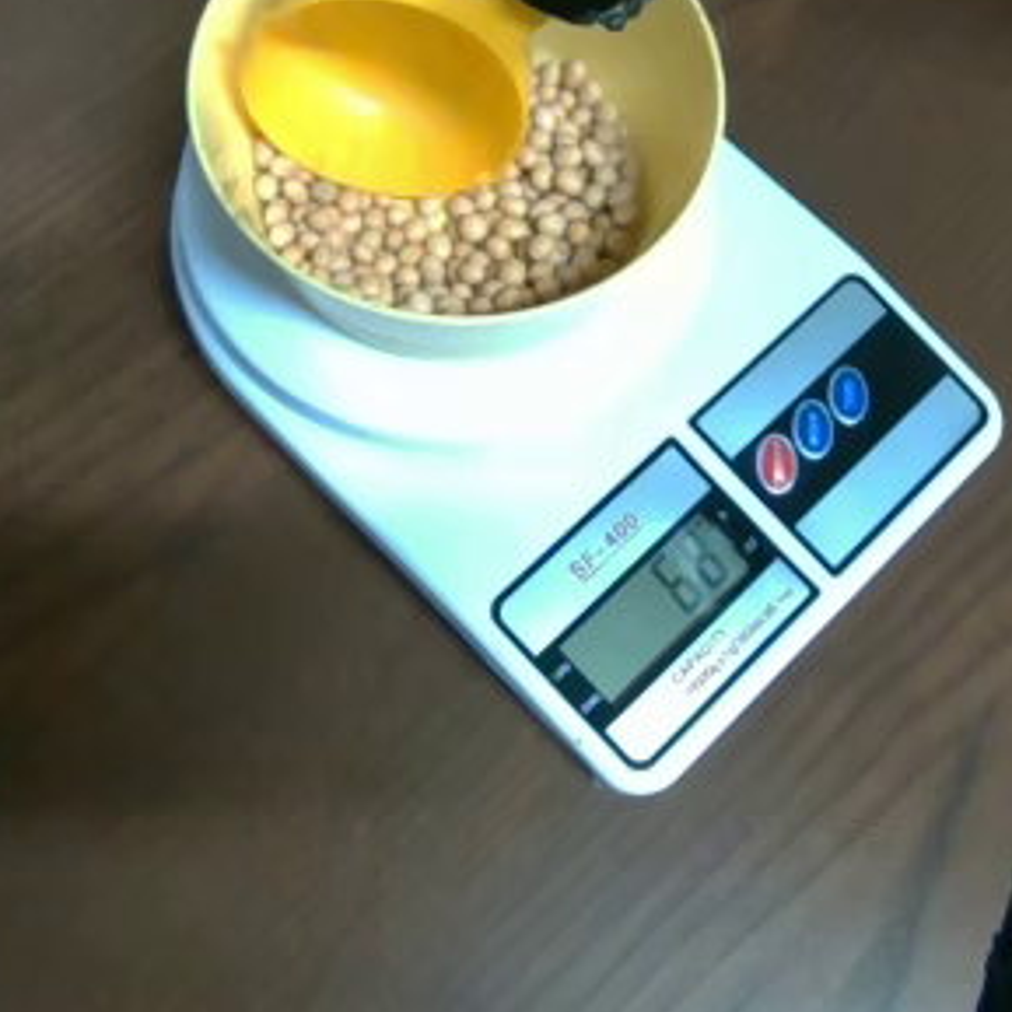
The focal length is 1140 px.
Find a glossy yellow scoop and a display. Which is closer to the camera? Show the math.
Glossy yellow scoop: pixel (383, 57), depth: about 24.3 cm
Display: pixel (681, 586), depth: about 28.6 cm
Comparison: 24.3 < 28.6
Answer: glossy yellow scoop
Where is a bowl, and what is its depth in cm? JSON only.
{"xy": [656, 64], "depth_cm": 27.4}
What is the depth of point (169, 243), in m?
0.30
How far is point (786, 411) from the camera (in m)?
0.30
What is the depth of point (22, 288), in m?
0.32
